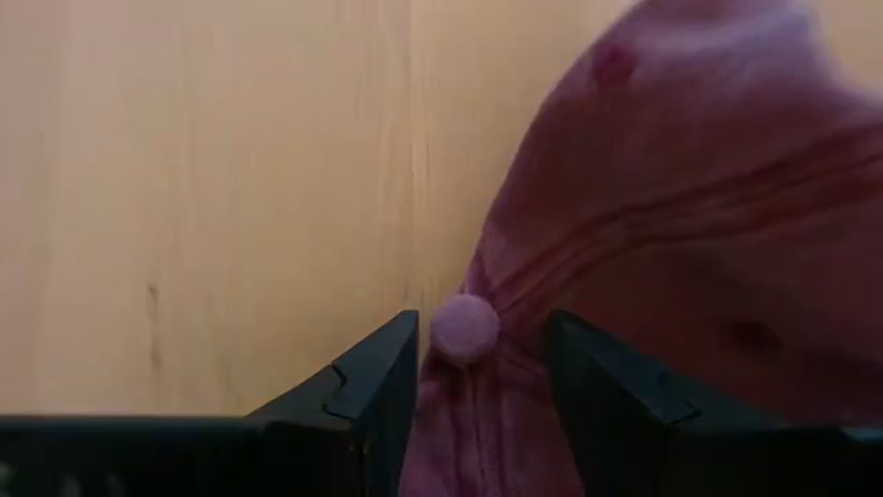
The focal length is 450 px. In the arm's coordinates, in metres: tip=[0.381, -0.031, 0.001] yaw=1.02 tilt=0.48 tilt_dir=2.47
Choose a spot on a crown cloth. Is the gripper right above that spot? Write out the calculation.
Crown cloth: pixel (454, 414)
Where the gripper would land: (486, 330)
Error right in the picture ≈ -0.008 m
Error up in the picture ≈ -0.020 m
Picture right, in the arm's axes = (cos(yaw), sin(yaw)) = (cos(1.02), sin(1.02)) = (0.523, 0.852)
Picture up, in the arm's axes = (-sin(yaw), cos(yaw)) = (-0.852, 0.523)
Move = error right × picture right + error up × picture up = -0.008 × (0.523, 0.852) + (-0.020) × (-0.852, 0.523) = (0.013, -0.017) m
Target = tip + move = (0.381, -0.031) + (0.013, -0.017) = (0.394, -0.048) m
Distance to move = √(0.013² + (-0.017)²) = 0.021 m
Lined up (within 0.02 m)? 0.021 ≥ 0.02, so no
